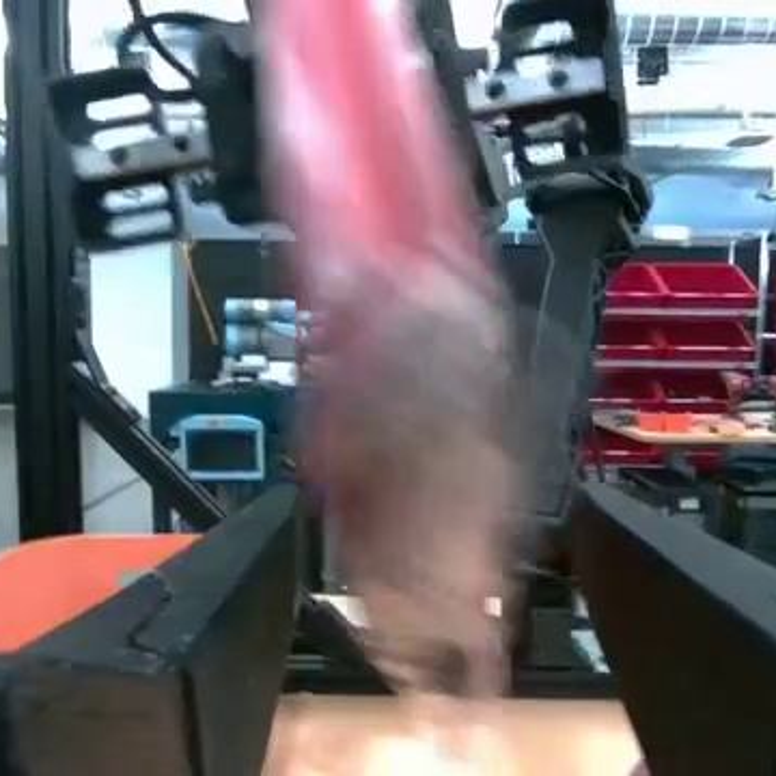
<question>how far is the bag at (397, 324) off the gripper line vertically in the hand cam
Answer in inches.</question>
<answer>1.2 in up</answer>
